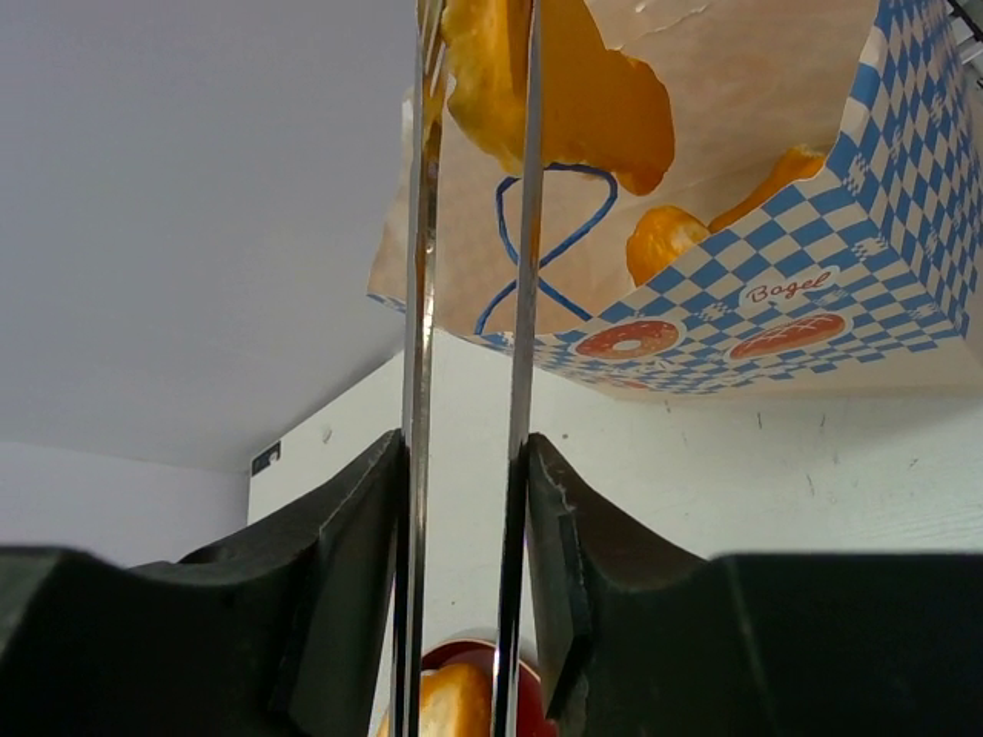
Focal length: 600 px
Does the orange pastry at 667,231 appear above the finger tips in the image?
Yes.
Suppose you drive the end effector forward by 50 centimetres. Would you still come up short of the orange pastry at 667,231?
No.
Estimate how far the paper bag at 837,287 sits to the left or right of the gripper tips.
15.2 centimetres to the right.
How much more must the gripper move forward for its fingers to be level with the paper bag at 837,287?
10.9 centimetres.
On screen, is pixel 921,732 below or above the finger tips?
Below.
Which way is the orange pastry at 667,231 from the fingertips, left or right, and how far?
12.1 centimetres to the right.
